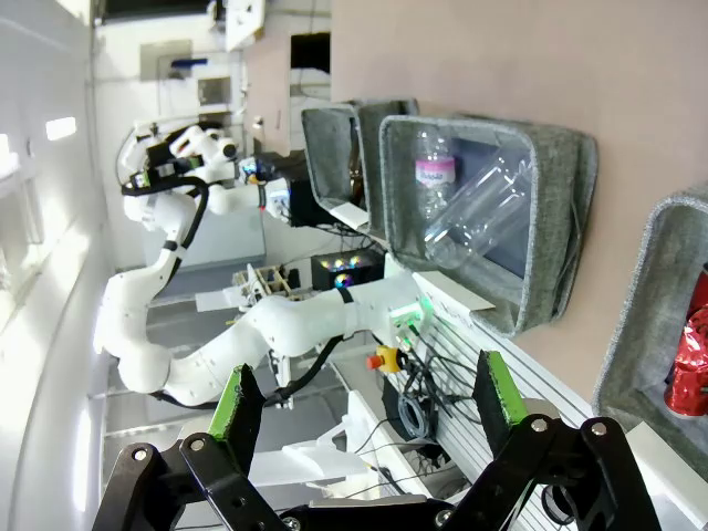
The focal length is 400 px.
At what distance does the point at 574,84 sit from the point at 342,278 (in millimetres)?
1755

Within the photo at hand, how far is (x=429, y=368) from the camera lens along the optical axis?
0.912 m

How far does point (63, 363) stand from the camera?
2551 millimetres

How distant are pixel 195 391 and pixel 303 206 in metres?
1.106

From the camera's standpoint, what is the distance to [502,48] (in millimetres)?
408

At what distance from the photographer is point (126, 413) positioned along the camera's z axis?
3.075 m

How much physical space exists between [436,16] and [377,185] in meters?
0.272

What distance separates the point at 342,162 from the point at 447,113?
1.060 ft

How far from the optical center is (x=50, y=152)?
2752 mm

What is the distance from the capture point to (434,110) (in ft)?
1.806

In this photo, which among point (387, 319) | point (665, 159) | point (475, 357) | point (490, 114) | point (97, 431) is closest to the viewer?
point (665, 159)

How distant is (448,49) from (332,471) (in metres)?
1.106

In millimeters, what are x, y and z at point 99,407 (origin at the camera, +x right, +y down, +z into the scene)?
(-2381, 1231, 2997)

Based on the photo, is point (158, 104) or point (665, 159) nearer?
point (665, 159)

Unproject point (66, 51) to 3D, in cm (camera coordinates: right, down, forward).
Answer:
(-308.4, -233.7, 295.6)

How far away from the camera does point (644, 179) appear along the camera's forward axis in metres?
0.298

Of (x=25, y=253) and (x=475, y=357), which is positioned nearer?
(x=475, y=357)

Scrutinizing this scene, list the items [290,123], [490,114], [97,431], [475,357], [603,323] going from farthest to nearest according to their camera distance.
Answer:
[97,431] → [290,123] → [475,357] → [490,114] → [603,323]

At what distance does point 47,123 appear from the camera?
104.70 inches

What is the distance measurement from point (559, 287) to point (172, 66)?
5.052 m

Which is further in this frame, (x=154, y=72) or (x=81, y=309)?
(x=154, y=72)

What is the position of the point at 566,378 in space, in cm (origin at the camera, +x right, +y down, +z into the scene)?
(24.7, 12.6, 42.5)

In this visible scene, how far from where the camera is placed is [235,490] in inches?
3.04
